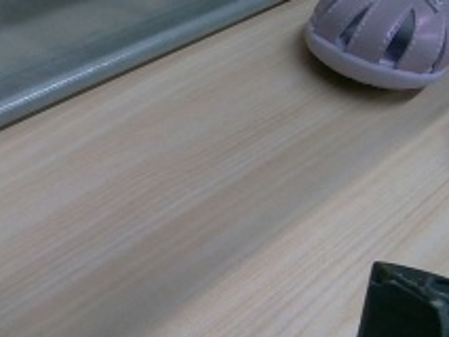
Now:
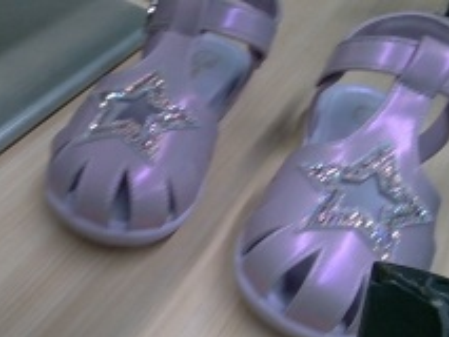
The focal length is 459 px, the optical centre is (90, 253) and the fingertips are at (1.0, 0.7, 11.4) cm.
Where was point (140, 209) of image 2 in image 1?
[414, 49]
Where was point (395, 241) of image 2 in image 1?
out of view
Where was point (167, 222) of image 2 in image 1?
[426, 72]
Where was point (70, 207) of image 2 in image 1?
[341, 46]
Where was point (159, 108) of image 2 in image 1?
out of view
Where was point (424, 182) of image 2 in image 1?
out of view
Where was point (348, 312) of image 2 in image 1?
out of view
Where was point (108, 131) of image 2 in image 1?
out of view
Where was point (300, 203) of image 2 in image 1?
out of view
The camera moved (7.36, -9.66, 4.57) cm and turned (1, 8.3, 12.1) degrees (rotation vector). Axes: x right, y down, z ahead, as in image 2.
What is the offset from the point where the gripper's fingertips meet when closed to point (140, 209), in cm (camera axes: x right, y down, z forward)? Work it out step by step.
Same point in image 1: (414, 49)
Lens distortion: small
Without the rotation = (414, 49) rotated by (-1, -8.3, -12.1) degrees = (278, 23)
Disparity in y = 23 - 209 = -186 px
Pixels from centre = 23 - 253 = -230 px
Depth = (focal length * move down - pixels from centre * move ahead) / disparity = (459 * (-9.66) - (-230) * 4.57) / (-186) = (-4433.94 - (-1051.1)) / (-186) = -3382.84 / (-186) = 18.2 cm
Right of the camera = (x - centre x) * depth / focal length = (140 - 90) * 18.2 / 459 = 2.0 cm
Down from the camera = (y - centre y) * depth / focal length = (209 - 253) * 18.2 / 459 = -1.7 cm
From the fingertips = (right, down, depth) - fingertips = (2.0, -1.7, 18.2) - (1.0, 0.7, 11.4) = (1.0, -2.4, 6.8) cm
Between the fingers? no
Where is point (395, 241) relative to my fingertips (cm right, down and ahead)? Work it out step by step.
Same point in image 1: out of view, so can't triangulate
Depth ≈ 15.8 cm
Right of the camera = (x - centre x) * depth / focal length = (395 - 90) * 15.8 / 459 = 10.5 cm
Down from the camera = (y - centre y) * depth / focal length = (241 - 253) * 15.8 / 459 = -0.4 cm
From the fingertips = (right, down, depth) - fingertips = (10.5, -0.4, 15.8) - (1.0, 0.7, 11.4) = (9.5, -1.1, 4.4) cm
Between the fingers? no
